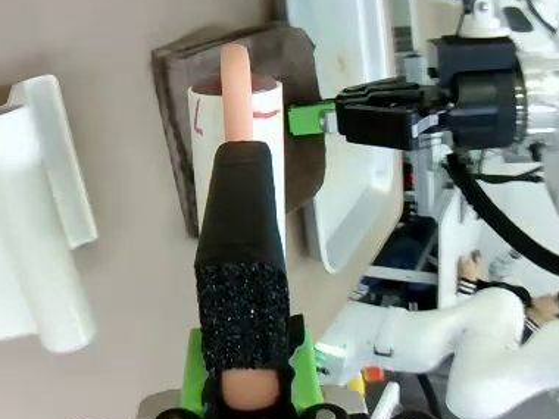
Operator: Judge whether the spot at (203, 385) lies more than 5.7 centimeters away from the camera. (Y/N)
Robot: Y.
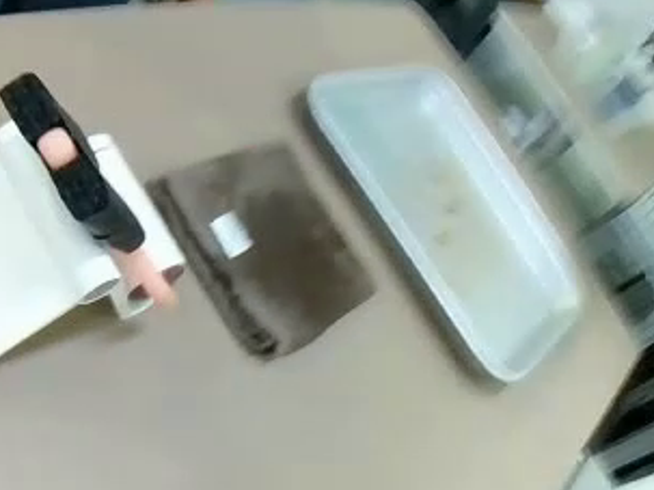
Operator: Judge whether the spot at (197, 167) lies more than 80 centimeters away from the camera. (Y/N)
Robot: N.
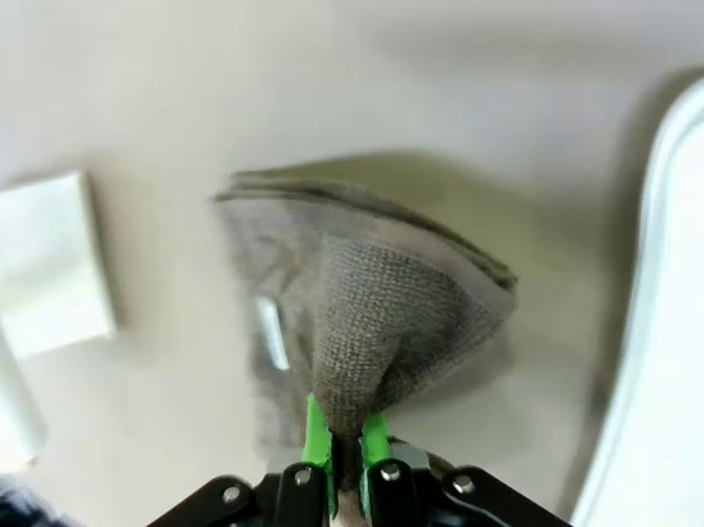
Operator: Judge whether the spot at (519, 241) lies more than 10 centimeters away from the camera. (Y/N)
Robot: Y.
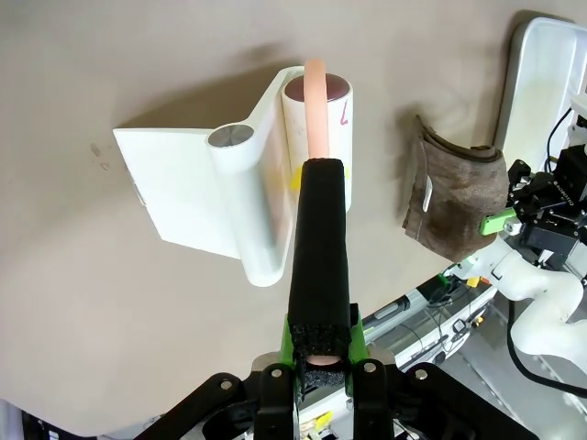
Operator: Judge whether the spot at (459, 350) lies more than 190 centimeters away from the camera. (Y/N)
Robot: Y.
